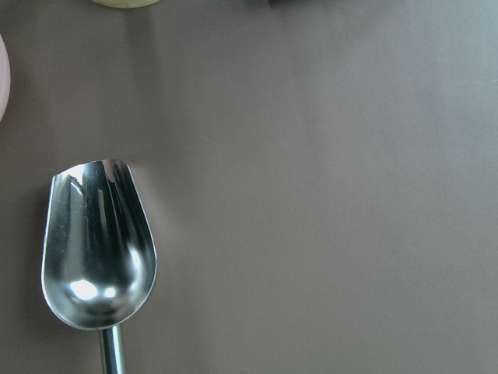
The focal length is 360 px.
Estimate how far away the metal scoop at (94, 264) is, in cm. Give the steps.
Physical span ≈ 9.8 cm
Edge pixels: (43, 260), (155, 270)
Span in the image = √((155 − 43)² + (270 − 260)²) = 112 px
Distance = focal length × physical span ÷ span in the image = 360 × 9.8 ÷ 112 = 31.5 cm
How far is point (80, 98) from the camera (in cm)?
35.1
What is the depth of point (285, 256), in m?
0.35
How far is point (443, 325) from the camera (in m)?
0.35
